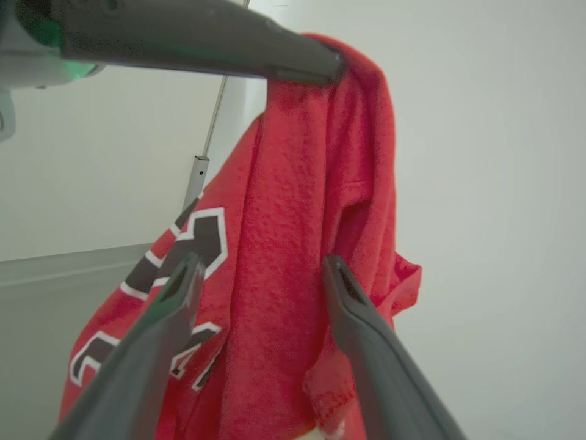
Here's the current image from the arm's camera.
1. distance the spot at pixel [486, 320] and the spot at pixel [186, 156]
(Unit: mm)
approx 690mm
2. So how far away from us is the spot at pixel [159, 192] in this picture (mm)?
715mm, roughly.
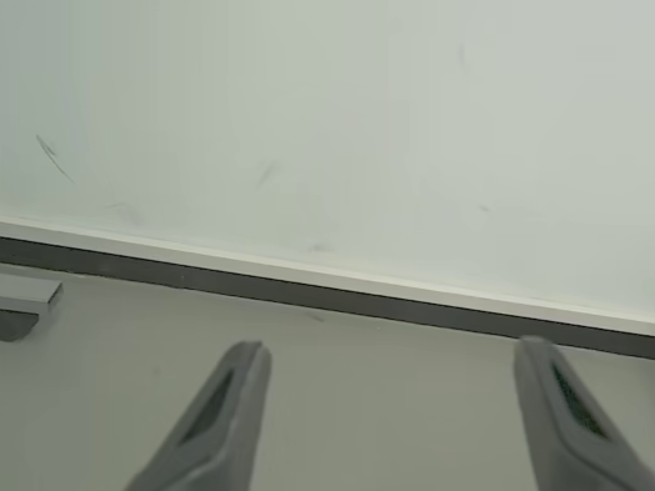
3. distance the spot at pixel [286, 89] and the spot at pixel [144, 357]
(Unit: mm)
approx 365mm
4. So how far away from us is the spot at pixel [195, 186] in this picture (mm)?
802mm, roughly.
